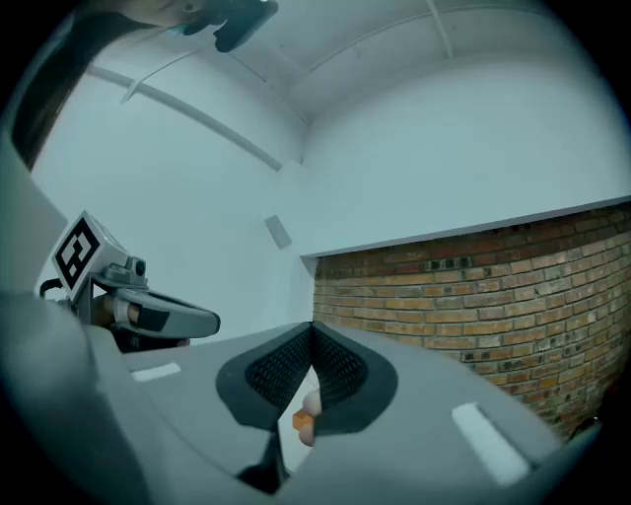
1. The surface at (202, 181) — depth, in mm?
714mm
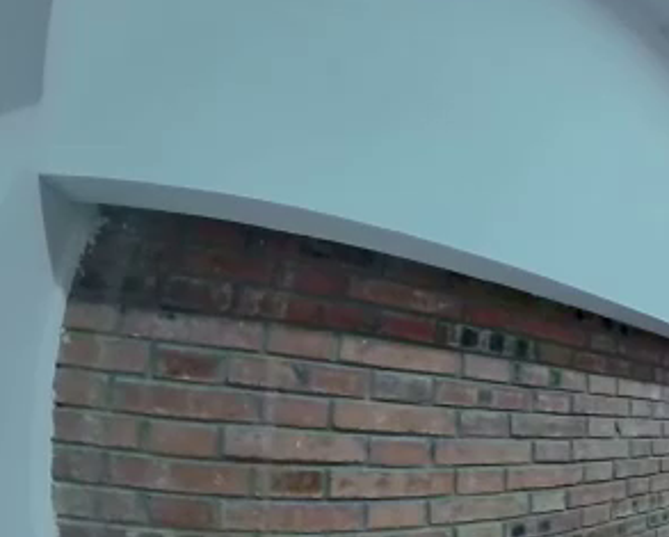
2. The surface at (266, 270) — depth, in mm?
656mm
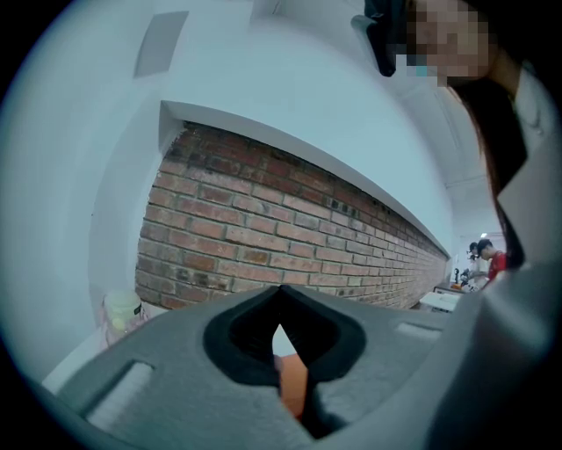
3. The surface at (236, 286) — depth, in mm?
436mm
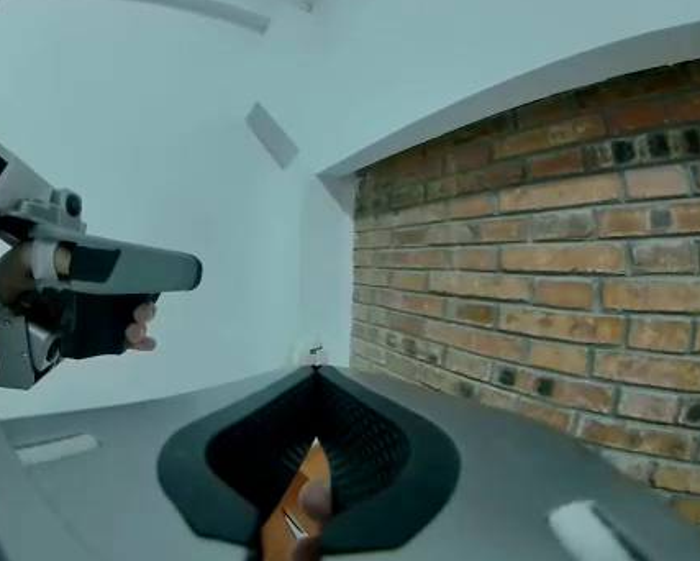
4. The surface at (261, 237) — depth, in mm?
793mm
